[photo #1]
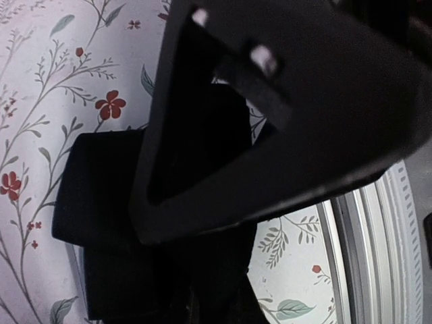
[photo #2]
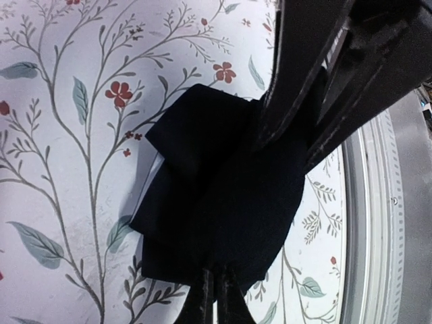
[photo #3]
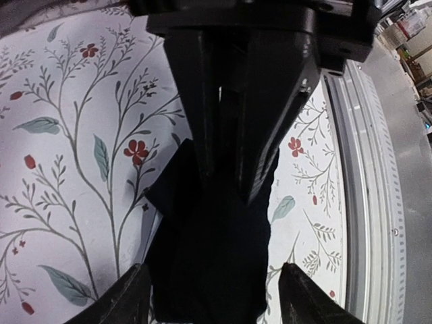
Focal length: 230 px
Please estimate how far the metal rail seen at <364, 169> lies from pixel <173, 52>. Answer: 0.251 meters
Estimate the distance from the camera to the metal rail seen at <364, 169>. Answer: 0.233 meters
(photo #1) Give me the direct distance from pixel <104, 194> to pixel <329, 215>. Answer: 0.171 meters
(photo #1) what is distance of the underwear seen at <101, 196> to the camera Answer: 0.082 meters
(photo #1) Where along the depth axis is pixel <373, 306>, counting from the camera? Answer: 0.147 meters
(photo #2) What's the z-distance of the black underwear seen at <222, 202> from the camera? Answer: 0.088 meters
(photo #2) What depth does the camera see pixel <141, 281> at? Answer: 0.098 meters
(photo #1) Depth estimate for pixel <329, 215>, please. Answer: 0.175 meters
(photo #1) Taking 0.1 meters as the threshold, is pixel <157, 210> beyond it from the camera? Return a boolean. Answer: False
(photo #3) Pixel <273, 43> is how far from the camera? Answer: 0.065 meters
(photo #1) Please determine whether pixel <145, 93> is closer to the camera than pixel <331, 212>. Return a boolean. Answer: True
